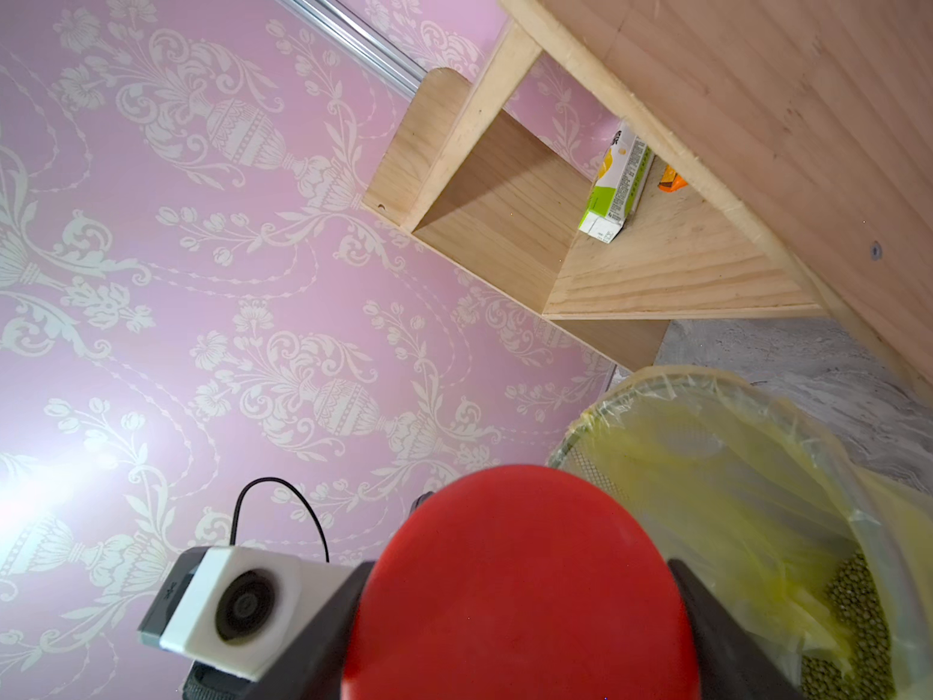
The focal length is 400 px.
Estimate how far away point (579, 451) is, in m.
0.298
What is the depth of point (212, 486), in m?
0.579
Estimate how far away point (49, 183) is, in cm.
49.9
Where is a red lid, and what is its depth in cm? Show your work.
Position in the image: (524, 614)
Opposite edges: (363, 593), (678, 593)
Apparent span = 678 - 363 = 315 px
True span ~ 6.1 cm
Distance from the camera = focal length * true span / apparent span = 400 * 6.1 / 315 = 7.7 cm
